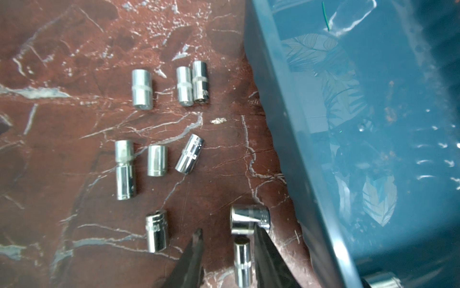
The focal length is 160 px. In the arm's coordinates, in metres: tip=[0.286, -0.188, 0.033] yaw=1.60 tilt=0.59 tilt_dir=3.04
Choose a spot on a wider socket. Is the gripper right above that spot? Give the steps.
Wider socket: pixel (249, 219)
Spot straight below the gripper: (227, 223)
Error right in the image ~ 0.014 m
Error up in the image ~ 0.004 m
Image right, in the arm's axes = (cos(yaw), sin(yaw)) = (cos(1.60), sin(1.60)) = (-0.029, 1.000)
Image up, in the arm's axes = (-sin(yaw), cos(yaw)) = (-1.000, -0.029)
Move = error right * image right + error up * image up = 0.014 * (-0.029, 1.000) + 0.004 * (-1.000, -0.029) = (-0.004, 0.014) m
New position = tip + move = (0.286, -0.188) + (-0.004, 0.014) = (0.282, -0.174) m
Distance to move = sqrt((-0.004)**2 + 0.014**2) = 0.015 m
Lined up (within 0.02 m)? 0.015 < 0.02, so yes
